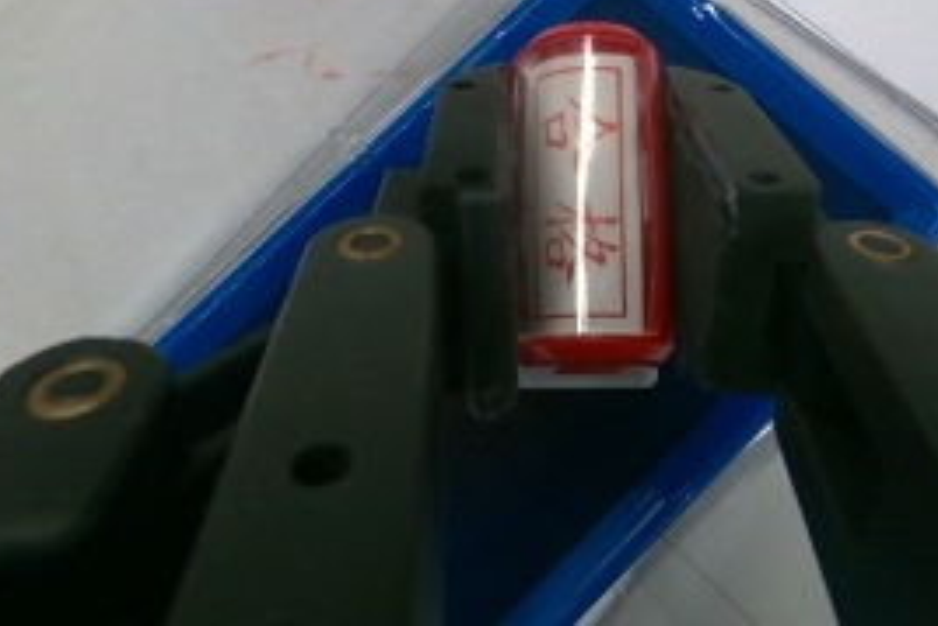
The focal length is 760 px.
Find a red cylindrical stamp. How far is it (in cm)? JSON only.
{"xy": [586, 71], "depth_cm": 10.8}
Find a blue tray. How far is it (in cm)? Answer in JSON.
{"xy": [575, 477], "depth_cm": 12.4}
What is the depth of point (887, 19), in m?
0.148
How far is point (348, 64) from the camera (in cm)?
16.2
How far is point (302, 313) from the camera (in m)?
0.070
